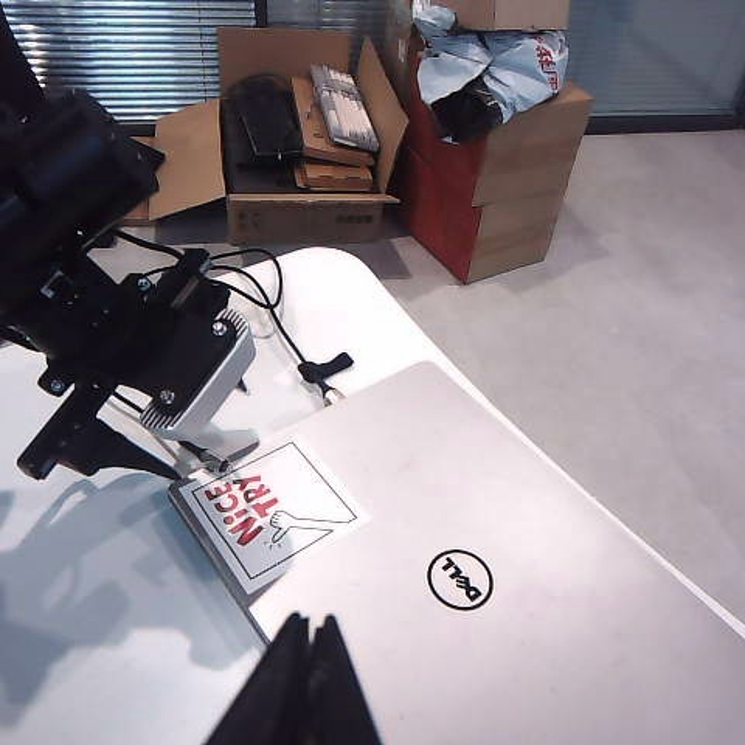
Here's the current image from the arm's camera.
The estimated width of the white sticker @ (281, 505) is 3.5in.
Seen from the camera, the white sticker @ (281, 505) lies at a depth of 17.9in.
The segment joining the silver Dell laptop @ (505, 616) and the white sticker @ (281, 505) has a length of 6.1in.
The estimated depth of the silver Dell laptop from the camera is 16.4in.
